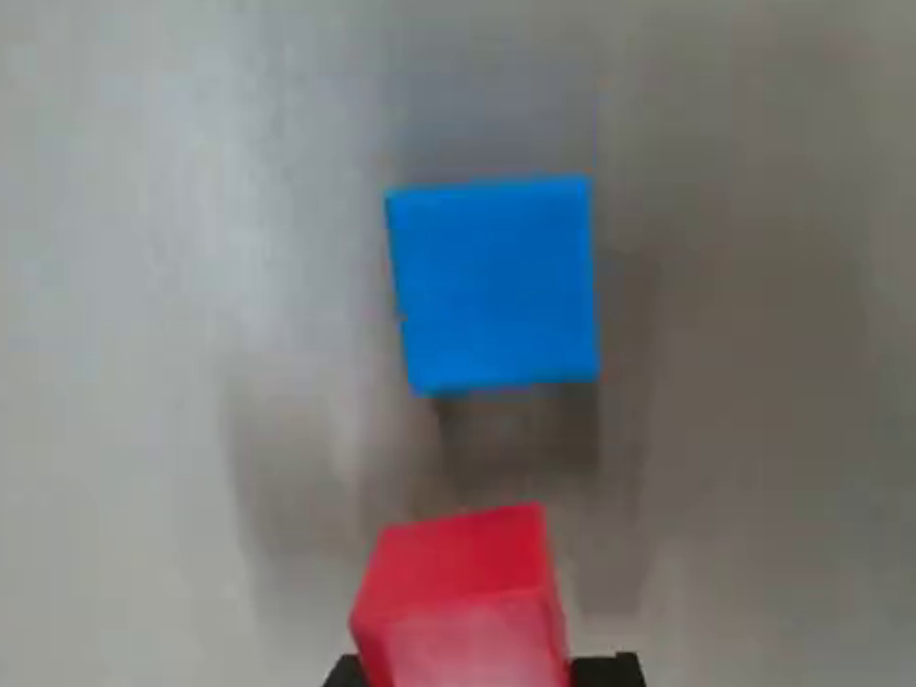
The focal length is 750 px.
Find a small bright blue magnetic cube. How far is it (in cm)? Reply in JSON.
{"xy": [495, 276], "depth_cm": 12.7}
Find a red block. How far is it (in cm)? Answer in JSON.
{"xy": [457, 616], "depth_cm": 11.6}
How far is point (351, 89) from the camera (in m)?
0.146
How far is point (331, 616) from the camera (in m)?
0.184
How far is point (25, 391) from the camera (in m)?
0.159
